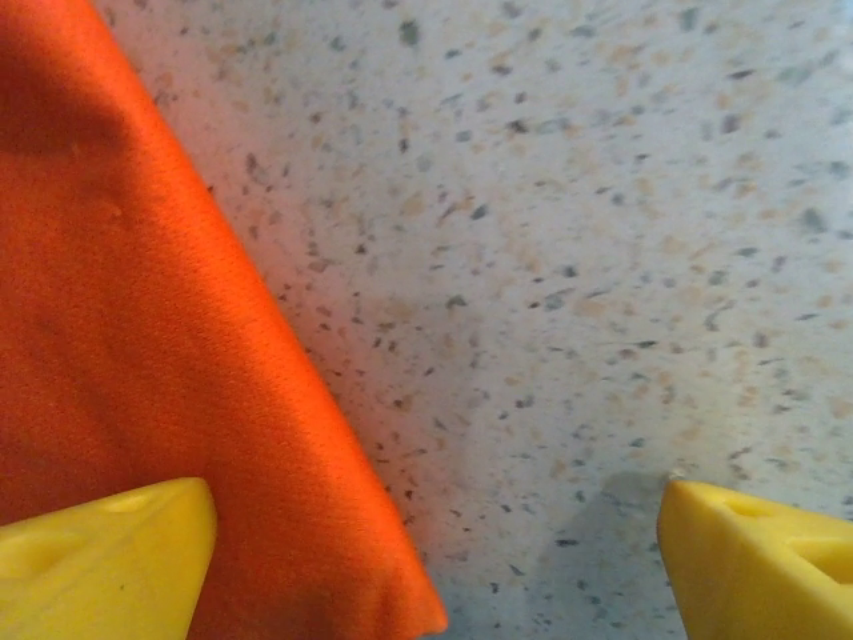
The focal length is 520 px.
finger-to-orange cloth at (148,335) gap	2.5 in
